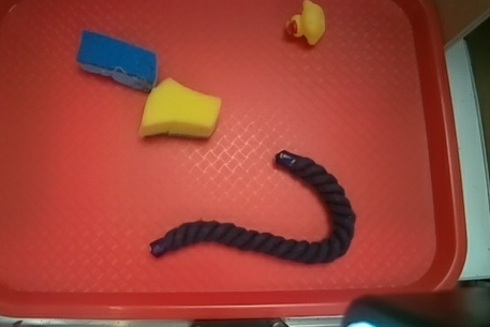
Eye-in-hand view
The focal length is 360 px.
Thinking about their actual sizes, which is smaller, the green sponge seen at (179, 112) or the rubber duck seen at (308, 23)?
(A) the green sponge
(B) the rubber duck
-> (B)
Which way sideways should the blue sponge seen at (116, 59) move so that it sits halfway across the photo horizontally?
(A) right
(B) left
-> (A)
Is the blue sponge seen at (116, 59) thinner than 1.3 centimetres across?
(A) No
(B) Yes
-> (A)
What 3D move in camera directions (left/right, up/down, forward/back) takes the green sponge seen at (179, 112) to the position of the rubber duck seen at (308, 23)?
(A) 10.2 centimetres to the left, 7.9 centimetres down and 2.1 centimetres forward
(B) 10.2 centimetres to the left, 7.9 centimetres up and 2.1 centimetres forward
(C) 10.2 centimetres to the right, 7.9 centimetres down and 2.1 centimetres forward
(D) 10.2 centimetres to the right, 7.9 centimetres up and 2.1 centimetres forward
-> (D)
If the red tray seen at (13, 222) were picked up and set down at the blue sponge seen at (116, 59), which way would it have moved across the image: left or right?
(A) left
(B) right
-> (B)
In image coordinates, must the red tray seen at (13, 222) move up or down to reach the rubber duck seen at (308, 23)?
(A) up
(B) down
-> (A)
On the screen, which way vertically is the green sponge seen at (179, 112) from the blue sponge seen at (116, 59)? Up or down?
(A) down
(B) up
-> (A)
